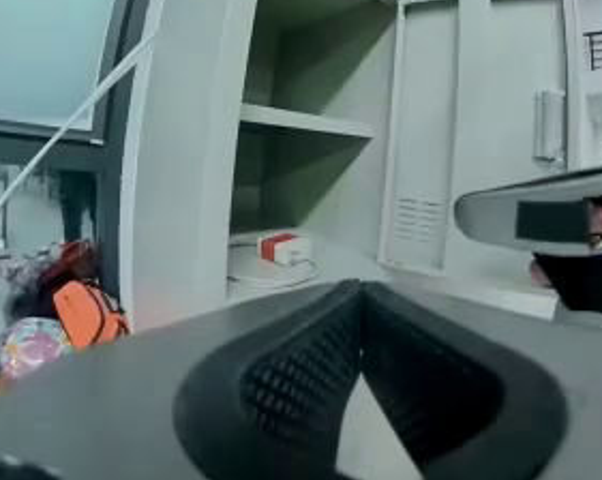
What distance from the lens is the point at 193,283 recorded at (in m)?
0.34

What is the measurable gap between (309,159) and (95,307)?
0.63 metres

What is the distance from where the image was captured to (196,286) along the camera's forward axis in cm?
33.5

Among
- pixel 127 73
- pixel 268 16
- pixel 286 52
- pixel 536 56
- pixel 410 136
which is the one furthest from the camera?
pixel 127 73

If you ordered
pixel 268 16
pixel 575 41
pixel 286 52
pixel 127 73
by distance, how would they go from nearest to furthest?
pixel 575 41 → pixel 268 16 → pixel 286 52 → pixel 127 73

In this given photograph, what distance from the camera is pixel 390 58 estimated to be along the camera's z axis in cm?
44.3

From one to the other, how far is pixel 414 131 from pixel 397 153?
0.04 metres

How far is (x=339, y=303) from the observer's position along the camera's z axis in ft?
0.34

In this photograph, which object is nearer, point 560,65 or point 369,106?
point 560,65

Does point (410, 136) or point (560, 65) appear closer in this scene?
point (560, 65)

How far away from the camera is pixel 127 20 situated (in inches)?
28.72

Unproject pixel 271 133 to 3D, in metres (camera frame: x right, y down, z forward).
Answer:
(-0.077, -0.248, 0.751)

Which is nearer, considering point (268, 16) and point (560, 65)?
point (560, 65)

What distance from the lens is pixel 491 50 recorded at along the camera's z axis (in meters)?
0.33

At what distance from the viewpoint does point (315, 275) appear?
1.514 feet

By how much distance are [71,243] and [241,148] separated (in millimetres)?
785

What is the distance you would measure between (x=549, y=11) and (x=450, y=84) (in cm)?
17.5

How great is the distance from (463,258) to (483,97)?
0.726 feet

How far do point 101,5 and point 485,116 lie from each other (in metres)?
1.04

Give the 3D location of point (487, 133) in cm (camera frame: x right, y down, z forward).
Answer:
(24.3, -12.6, 36.1)

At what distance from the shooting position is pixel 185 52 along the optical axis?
363 millimetres

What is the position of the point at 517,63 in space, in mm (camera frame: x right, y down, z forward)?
(286, -217, 319)

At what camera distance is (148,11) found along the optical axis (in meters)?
0.72
